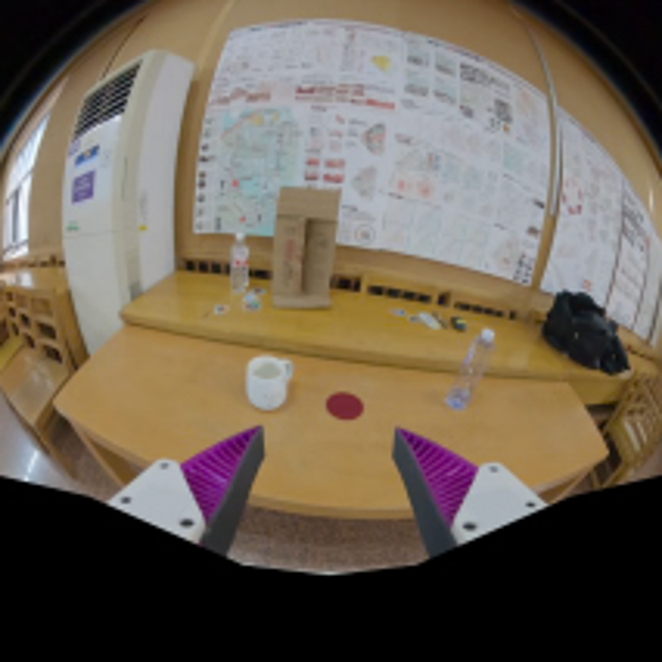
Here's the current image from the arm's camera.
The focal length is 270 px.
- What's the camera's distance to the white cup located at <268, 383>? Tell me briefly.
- Estimated at 21.3 inches.
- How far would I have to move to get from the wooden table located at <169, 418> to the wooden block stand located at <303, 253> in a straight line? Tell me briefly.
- Straight line: 28.4 inches.
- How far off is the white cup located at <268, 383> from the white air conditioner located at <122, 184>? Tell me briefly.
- Approximately 33.9 inches.
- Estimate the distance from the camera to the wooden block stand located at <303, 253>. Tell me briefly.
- Approximately 38.5 inches.
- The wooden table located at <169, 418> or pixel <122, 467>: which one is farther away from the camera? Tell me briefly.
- pixel <122, 467>
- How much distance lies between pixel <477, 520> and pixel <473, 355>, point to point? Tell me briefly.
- 23.5 inches
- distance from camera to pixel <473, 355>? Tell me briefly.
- That's 23.0 inches.
